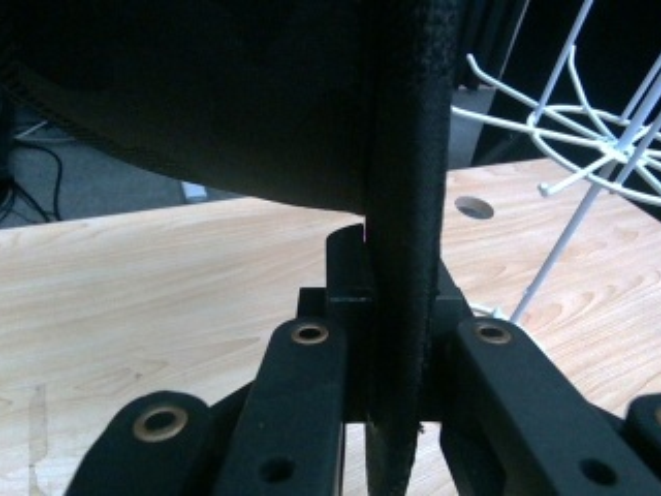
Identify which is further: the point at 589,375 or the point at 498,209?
the point at 498,209

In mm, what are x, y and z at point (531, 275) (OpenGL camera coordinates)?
(212, -29, -470)

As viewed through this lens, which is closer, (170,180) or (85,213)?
(85,213)

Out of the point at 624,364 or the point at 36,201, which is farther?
the point at 36,201

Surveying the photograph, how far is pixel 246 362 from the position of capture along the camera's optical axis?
0.342 metres

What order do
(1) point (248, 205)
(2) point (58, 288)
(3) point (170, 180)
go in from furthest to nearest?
(3) point (170, 180), (1) point (248, 205), (2) point (58, 288)

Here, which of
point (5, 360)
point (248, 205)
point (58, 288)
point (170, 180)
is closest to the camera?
point (5, 360)

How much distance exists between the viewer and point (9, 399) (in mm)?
295

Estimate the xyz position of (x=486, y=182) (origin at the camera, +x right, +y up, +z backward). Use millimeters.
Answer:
(213, 89, -610)

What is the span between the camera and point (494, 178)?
624mm

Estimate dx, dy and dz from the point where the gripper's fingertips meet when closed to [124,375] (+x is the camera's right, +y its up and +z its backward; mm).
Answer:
(-158, -84, -208)

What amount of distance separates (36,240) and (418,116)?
0.448m

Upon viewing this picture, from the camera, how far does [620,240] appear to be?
21.44 inches

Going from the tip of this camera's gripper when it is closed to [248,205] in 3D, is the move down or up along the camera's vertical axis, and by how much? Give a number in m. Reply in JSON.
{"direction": "up", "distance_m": 0.054}

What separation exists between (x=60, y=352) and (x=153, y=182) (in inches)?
49.95

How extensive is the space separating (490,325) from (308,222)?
0.416 meters

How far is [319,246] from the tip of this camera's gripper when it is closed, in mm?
345

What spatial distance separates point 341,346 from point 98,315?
13.52 inches

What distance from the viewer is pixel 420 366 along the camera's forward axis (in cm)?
7.6

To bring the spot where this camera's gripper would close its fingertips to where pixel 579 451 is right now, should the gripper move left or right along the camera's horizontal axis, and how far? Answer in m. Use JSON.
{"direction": "right", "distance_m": 0.018}

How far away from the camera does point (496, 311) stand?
1.366ft

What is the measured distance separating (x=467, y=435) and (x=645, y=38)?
56.58 inches

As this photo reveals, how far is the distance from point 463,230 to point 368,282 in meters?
0.456

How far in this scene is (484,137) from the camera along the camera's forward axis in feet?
6.066

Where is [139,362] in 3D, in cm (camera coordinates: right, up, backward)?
(-14.1, -8.5, -33.0)

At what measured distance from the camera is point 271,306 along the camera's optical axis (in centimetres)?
38.8

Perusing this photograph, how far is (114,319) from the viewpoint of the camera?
0.356 meters
